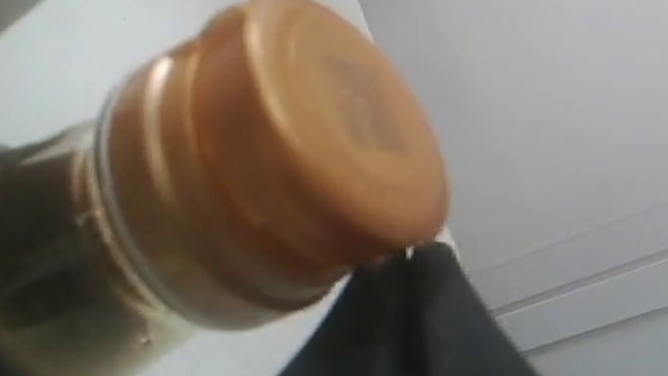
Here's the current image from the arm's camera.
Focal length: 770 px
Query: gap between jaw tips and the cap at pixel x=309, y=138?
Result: About 4.0 cm from the cap at pixel x=309, y=138.
